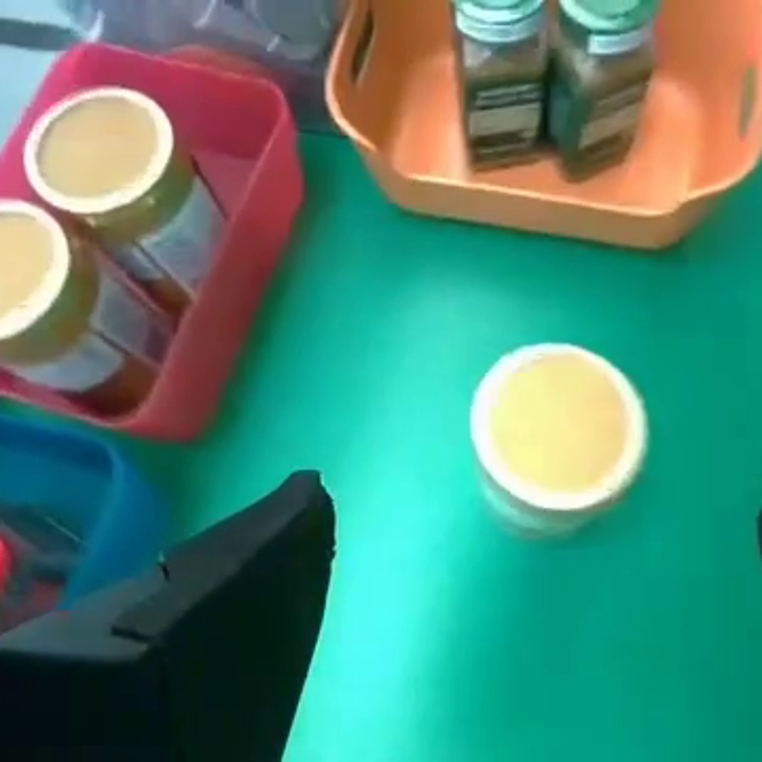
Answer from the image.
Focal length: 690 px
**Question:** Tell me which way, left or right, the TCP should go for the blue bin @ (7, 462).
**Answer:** My answer: left.

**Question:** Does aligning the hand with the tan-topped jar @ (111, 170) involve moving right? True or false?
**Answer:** False

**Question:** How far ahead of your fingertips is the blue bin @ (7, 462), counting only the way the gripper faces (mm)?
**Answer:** I'd say 216 mm.

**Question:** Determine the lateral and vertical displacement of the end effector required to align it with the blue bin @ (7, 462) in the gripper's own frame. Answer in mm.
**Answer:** To line the gripper up with the blue bin @ (7, 462) in its own frame, it should move 254 mm left and 99 mm down.

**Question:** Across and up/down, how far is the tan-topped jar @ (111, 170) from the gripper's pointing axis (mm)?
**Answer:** The gripper should go 159 mm left and 44 mm up.

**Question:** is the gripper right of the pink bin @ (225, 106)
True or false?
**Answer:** True

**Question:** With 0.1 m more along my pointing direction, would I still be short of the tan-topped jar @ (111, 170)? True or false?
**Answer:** True

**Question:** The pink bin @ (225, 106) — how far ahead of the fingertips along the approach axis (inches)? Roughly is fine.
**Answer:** 12 in ahead.

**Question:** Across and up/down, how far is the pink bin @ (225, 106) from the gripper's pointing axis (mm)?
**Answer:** The alignment correction needed for the pink bin @ (225, 106) in the tool frame is 149 mm left and 72 mm up.

